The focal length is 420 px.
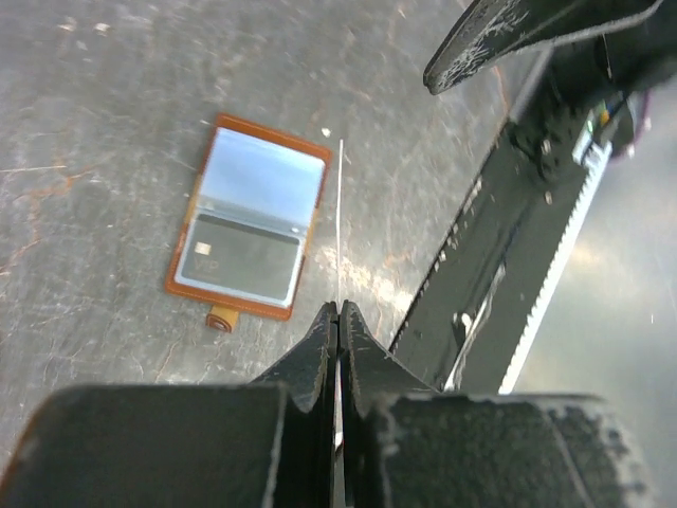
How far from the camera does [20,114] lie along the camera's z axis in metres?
0.32

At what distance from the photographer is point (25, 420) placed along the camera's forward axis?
0.967 ft

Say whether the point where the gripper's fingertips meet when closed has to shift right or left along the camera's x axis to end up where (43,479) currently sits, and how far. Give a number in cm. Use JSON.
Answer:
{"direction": "left", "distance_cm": 1.9}

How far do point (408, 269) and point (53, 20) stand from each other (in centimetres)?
36.2

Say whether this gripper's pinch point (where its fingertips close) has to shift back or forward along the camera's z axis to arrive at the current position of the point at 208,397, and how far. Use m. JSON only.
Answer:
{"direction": "back", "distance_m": 0.116}

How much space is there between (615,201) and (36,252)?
1.846 feet

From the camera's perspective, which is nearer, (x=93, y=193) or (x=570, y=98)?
(x=93, y=193)

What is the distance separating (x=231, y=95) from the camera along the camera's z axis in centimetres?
36.2

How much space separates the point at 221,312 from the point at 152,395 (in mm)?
318

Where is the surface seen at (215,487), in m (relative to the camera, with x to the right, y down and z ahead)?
(-0.009, 0.016, 0.029)

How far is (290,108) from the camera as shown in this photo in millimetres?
376

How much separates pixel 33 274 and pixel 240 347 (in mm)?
163

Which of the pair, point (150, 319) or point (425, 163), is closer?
point (150, 319)

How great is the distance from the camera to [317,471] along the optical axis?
0.199 ft

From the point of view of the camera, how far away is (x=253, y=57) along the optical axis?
0.37m

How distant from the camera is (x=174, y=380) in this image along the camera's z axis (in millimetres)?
324

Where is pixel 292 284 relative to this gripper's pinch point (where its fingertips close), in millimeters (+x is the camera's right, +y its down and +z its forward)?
(-42, 5, 201)

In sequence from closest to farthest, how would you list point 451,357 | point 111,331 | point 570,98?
1. point 111,331
2. point 451,357
3. point 570,98

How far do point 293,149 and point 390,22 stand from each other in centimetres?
17.7

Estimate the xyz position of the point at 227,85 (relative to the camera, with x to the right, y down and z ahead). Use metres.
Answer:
(-0.103, -0.149, 0.363)

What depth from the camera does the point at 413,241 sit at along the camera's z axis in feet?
1.29

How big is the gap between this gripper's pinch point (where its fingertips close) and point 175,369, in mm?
231

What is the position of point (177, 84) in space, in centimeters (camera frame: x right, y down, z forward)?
(-14.3, -14.6, 35.1)

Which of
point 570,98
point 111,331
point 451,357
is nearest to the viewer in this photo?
point 111,331

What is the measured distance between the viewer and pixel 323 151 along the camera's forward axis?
1.227 ft

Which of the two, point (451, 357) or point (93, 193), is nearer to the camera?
point (93, 193)

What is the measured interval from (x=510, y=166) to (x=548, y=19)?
315 millimetres
